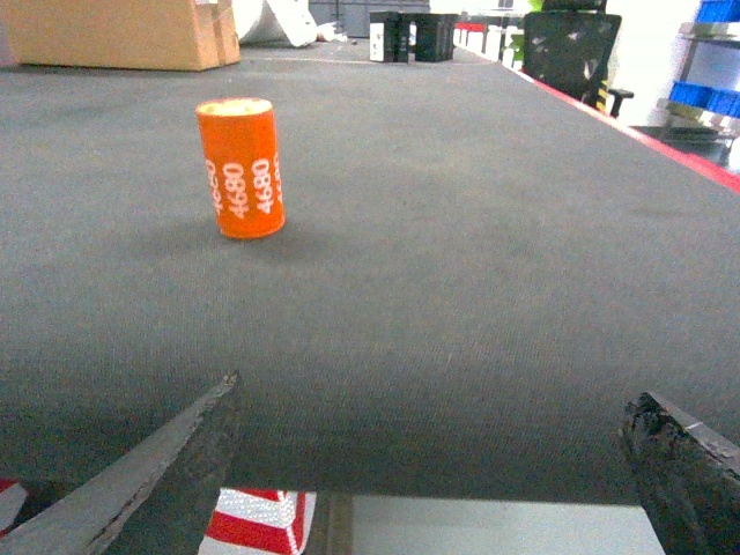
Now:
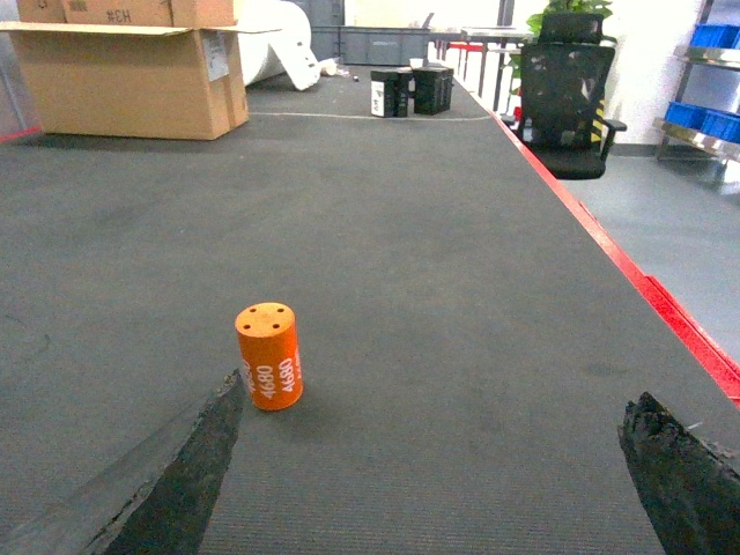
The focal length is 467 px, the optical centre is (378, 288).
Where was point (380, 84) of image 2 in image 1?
[380, 26]
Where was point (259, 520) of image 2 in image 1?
[218, 325]
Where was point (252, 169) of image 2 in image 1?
[241, 87]
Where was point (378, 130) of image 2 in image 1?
[378, 69]
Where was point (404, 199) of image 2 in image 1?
[406, 107]
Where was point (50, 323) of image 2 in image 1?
out of view
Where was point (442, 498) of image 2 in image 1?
[464, 308]
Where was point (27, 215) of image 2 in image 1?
out of view
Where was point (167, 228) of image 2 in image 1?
[140, 120]
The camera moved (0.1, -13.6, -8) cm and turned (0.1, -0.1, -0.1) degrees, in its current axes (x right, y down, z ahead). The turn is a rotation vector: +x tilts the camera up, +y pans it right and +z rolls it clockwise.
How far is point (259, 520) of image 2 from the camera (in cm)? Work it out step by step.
In image 1: (218, 325)
Lens distortion: small
Without the rotation = (218, 325) rotated by (-0.1, 0.1, 0.1) degrees = (219, 326)
Disparity in y = 326 - 520 = -194 px
Pixels from centre = 326 - 288 = 38 px
Depth = (focal length * move down - pixels from centre * move ahead) / disparity = (467 * (-13.6) - 38 * (-8)) / (-194) = (-6351.2 - (-304)) / (-194) = -6047.2 / (-194) = 31.2 cm
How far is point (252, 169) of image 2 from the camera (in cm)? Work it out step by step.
In image 1: (241, 87)
Lens distortion: small
Without the rotation = (241, 87) rotated by (-0.1, 0.1, 0.1) degrees = (242, 88)
Disparity in y = 88 - 169 = -81 px
Pixels from centre = 88 - 288 = -200 px
Depth = (focal length * move down - pixels from centre * move ahead) / disparity = (467 * (-13.6) - (-200) * (-8)) / (-81) = (-6351.2 - 1600) / (-81) = -7951.2 / (-81) = 98.2 cm
